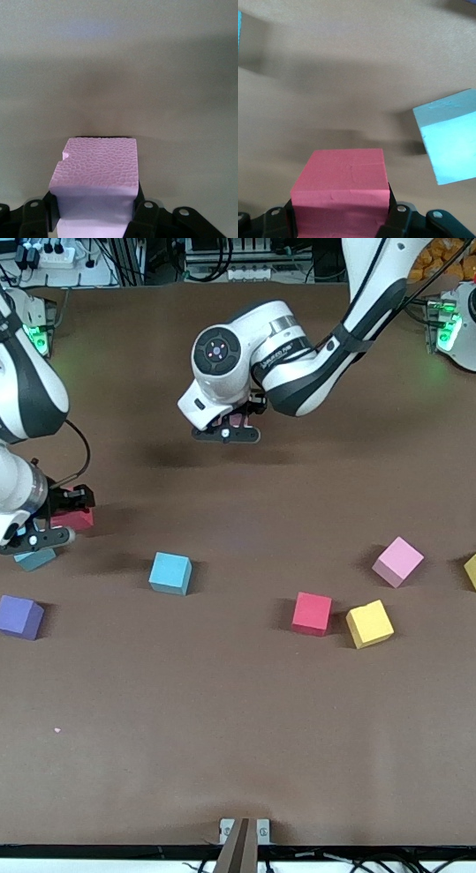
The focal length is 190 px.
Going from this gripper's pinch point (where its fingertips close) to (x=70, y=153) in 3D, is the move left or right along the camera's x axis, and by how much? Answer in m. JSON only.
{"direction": "left", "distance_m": 0.018}

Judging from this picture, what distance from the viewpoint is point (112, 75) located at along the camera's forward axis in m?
0.15

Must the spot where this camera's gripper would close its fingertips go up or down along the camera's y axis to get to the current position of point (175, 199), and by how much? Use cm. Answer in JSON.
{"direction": "down", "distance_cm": 2.5}

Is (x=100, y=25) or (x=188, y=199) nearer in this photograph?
(x=100, y=25)

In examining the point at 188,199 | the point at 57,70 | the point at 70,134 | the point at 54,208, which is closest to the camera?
the point at 54,208

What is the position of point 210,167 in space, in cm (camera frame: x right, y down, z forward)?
(9.0, 4.8, 19.2)

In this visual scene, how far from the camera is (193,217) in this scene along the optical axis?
104mm

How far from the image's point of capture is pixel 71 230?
129mm

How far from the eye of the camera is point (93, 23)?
13.0 centimetres

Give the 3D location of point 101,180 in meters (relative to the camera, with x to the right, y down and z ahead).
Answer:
(-0.011, 0.038, 0.117)

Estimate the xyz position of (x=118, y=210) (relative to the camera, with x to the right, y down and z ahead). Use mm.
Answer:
(0, 58, 121)

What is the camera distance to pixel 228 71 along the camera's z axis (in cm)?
14.8

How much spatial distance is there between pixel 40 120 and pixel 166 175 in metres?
0.13

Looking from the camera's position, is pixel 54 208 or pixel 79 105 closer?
pixel 54 208

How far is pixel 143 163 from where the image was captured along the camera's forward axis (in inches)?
7.43

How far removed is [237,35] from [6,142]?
20.7 centimetres

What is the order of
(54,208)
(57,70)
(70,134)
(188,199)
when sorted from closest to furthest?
(54,208)
(57,70)
(70,134)
(188,199)

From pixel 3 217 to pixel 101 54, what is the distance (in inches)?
4.66

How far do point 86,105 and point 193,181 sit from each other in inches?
5.33

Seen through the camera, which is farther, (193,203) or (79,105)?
(193,203)

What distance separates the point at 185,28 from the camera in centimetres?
13.4

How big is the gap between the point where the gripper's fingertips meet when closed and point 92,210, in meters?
0.04

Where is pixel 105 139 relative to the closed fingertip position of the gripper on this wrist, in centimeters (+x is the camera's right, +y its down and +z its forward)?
(0.7, -4.6, -0.1)

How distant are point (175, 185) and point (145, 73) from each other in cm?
12.5

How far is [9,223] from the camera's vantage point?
100 mm

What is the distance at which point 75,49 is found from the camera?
13.8 centimetres

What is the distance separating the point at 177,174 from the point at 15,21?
192 millimetres
